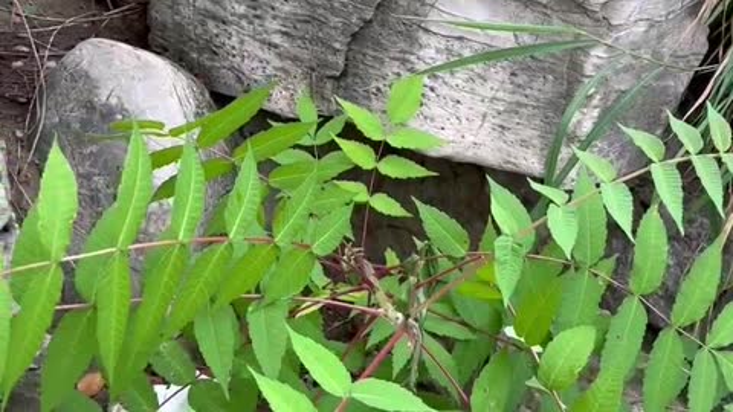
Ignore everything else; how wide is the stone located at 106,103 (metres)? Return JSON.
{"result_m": 0.18}
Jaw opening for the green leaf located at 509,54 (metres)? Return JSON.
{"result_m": 0.01}
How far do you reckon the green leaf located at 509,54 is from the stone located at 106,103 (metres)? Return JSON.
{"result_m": 0.44}
